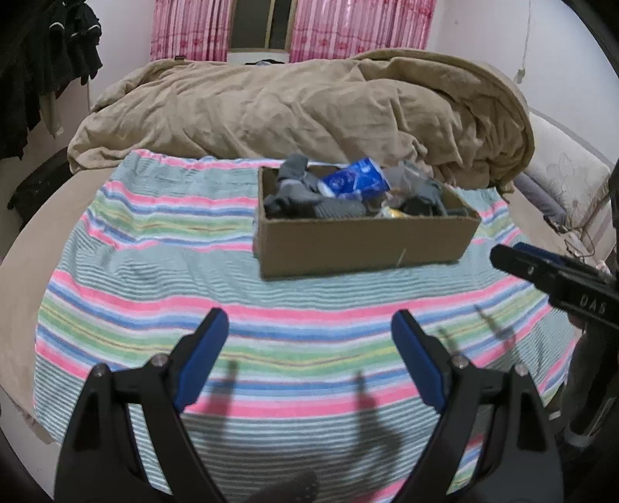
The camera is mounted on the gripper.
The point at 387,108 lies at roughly 370 mm from the camera.
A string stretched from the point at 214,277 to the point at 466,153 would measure 557 mm.
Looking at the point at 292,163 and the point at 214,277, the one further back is the point at 292,163.
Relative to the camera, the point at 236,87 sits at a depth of 453 mm.
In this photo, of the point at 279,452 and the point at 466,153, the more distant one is the point at 466,153.
